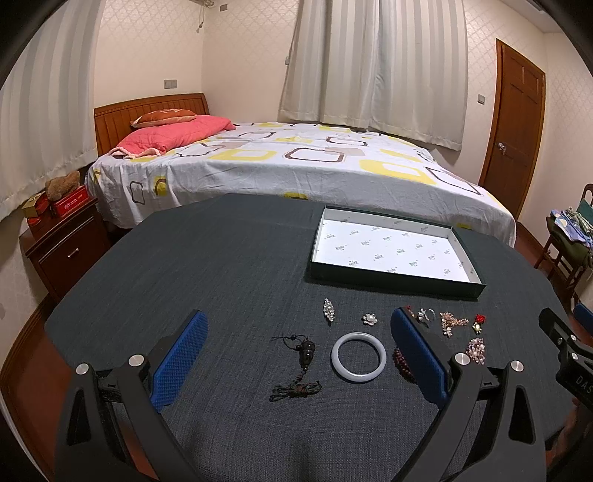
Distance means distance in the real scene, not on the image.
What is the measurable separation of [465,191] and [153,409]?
89.0 centimetres

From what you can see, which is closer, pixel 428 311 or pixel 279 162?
pixel 428 311

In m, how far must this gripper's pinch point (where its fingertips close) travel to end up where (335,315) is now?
0.196

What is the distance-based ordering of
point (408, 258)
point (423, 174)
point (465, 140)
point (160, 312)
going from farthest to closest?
point (465, 140) > point (423, 174) > point (408, 258) > point (160, 312)

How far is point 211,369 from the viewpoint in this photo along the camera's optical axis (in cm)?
23.0

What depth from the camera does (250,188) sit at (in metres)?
0.718

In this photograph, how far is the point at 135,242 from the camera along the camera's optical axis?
434mm

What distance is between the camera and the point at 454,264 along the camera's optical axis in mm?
409

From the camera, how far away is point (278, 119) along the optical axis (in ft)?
6.149

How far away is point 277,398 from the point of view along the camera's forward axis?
0.209 meters

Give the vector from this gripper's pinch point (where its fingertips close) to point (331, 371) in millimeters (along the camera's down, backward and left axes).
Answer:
(111, -110, -38)

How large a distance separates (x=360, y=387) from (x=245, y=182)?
26.46 inches

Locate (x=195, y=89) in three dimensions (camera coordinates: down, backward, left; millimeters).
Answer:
(-1600, -1697, 1047)

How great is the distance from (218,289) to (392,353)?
0.275 metres

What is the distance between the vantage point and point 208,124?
1.319m

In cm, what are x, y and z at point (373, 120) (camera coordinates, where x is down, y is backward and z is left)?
(-110.5, -167.7, -64.1)

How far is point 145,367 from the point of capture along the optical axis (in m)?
0.061

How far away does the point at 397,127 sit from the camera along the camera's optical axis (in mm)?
1625

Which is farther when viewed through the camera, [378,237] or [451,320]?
[378,237]

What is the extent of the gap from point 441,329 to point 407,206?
1.475 feet

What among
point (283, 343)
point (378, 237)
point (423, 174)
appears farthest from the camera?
point (423, 174)

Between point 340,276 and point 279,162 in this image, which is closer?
point 340,276

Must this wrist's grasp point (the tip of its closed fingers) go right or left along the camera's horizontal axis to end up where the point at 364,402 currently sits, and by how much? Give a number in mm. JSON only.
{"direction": "right", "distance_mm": 73}

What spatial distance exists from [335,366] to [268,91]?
221.9 cm

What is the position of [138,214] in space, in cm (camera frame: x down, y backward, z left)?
(-15.6, -86.4, 75.2)

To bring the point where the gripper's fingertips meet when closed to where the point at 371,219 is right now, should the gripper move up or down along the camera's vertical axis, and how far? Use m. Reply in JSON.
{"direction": "up", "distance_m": 0.101}

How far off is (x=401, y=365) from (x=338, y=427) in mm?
112
